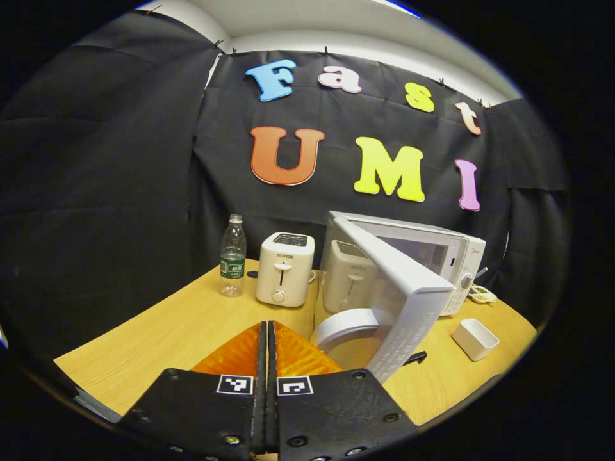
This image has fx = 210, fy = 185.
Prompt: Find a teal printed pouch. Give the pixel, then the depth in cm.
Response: I'd need a view that shows the teal printed pouch, and this one doesn't.

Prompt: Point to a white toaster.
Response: (286, 269)

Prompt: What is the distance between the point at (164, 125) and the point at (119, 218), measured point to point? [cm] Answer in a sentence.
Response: The 3D distance between the point at (164, 125) and the point at (119, 218) comes to 42.7 cm.

